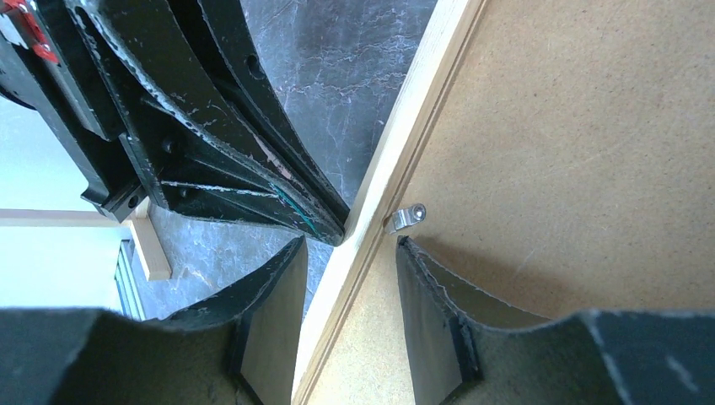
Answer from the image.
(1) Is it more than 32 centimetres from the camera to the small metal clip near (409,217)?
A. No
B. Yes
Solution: A. No
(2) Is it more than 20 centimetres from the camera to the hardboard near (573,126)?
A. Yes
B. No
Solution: B. No
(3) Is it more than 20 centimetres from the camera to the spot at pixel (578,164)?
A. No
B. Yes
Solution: A. No
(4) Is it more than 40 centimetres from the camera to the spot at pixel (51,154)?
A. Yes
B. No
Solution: A. Yes
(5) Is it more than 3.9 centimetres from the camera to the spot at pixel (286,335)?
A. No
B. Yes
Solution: B. Yes
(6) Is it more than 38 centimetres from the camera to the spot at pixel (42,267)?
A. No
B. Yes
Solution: B. Yes
